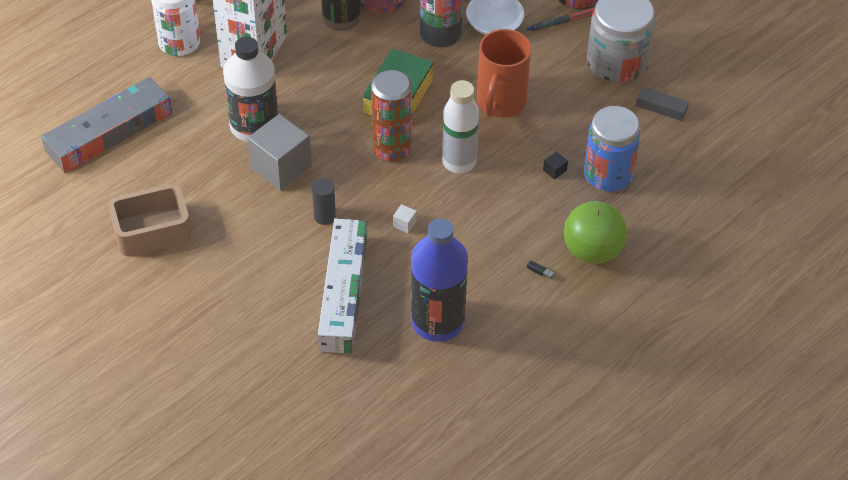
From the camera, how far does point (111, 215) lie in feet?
7.429

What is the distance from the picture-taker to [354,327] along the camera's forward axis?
7.176ft

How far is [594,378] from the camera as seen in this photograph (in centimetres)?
217.1

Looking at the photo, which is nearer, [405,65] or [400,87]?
[400,87]

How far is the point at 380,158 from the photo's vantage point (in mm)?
2374

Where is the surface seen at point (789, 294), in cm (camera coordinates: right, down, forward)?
(47.0, 7.0, 225.2)

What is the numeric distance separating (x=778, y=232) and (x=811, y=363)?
20.7 cm

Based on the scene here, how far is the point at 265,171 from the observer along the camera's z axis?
7.680ft

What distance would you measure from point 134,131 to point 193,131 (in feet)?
0.263

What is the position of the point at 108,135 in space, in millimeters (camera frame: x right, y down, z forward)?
(-426, -141, 2368)

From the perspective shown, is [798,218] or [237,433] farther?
[798,218]

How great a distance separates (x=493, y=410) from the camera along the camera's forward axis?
2142mm

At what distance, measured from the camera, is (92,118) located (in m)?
2.375

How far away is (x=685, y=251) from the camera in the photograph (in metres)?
2.292

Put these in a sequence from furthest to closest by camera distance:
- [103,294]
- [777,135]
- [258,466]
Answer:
1. [777,135]
2. [103,294]
3. [258,466]

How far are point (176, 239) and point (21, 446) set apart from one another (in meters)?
0.345

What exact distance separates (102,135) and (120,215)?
0.126 meters

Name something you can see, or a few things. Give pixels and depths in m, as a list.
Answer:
- bowl (494, 15): 2.543 m
- block (279, 152): 2.302 m
